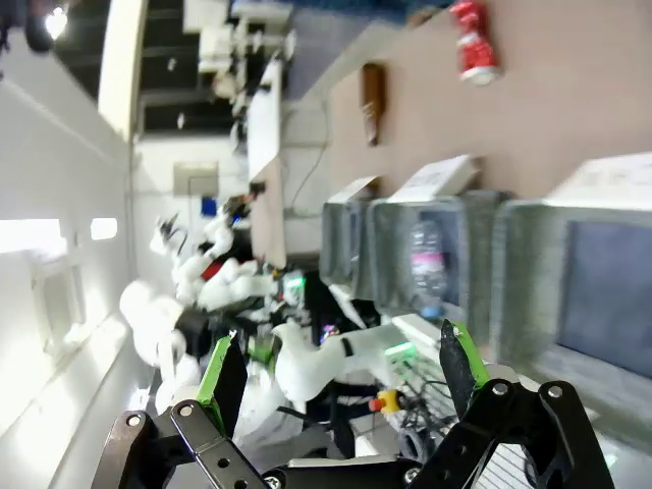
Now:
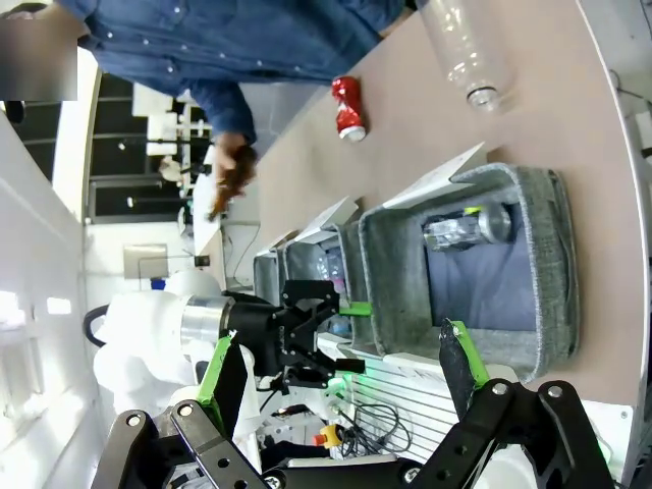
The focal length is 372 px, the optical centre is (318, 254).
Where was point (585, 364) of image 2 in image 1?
out of view
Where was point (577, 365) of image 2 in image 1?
out of view
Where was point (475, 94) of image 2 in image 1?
out of view
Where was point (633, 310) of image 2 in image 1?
out of view
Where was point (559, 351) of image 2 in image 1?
out of view
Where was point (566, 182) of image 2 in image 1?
out of view
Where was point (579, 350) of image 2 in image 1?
out of view
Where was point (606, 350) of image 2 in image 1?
out of view
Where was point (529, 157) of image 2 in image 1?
out of view
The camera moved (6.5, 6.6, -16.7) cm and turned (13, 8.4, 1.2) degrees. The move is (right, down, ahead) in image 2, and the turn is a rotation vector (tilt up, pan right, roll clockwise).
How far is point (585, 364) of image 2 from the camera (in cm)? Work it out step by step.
Match in image 1: out of view, so can't triangulate
Depth by eye: about 30.1 cm
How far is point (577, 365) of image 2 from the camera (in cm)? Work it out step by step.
Match in image 1: out of view, so can't triangulate
Depth by eye: about 31.2 cm
